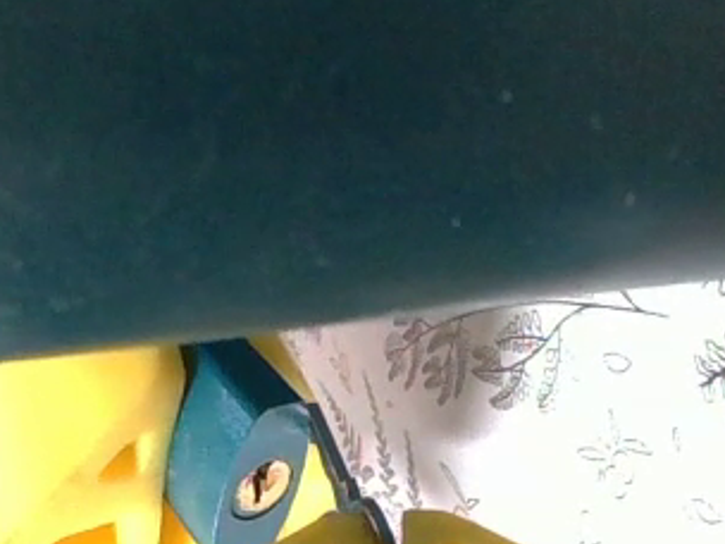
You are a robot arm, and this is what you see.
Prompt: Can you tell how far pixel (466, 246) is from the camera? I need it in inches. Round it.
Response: 2

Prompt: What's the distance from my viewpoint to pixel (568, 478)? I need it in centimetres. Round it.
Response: 15

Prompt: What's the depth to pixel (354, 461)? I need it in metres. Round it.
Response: 0.26

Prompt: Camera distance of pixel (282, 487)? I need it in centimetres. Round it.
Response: 11

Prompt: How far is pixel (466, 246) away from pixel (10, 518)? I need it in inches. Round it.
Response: 3

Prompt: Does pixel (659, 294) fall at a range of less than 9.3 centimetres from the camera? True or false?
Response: False

